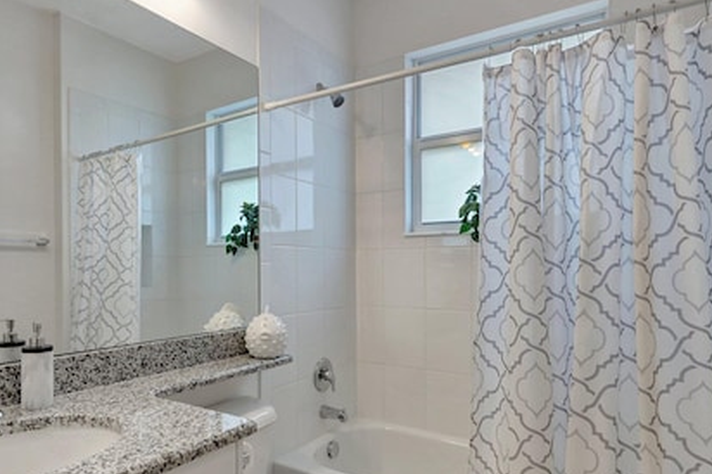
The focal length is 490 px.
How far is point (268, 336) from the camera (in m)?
1.712
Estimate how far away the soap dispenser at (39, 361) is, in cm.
106.9
